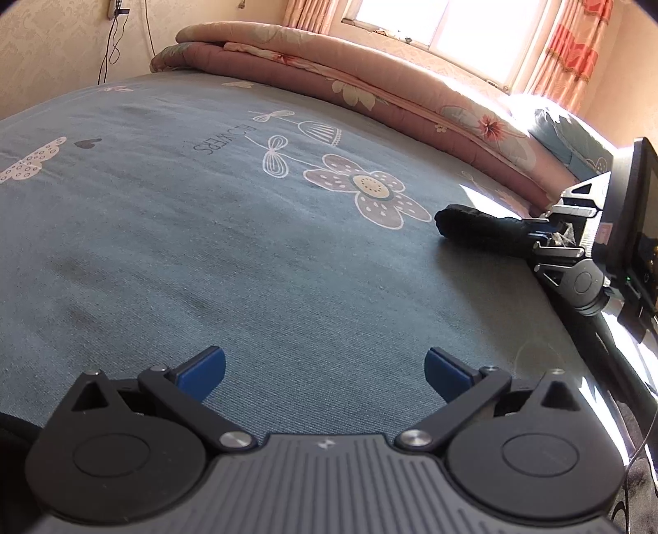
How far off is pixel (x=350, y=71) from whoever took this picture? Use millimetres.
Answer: around 721 millimetres
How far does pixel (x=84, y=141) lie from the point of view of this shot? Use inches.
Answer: around 11.4 inches
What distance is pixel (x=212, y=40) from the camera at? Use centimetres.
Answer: around 72.4 centimetres
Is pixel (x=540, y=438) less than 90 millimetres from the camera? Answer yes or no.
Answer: yes
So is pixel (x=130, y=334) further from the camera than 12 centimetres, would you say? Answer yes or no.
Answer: yes
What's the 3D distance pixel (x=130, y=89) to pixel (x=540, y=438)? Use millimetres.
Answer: around 820 millimetres
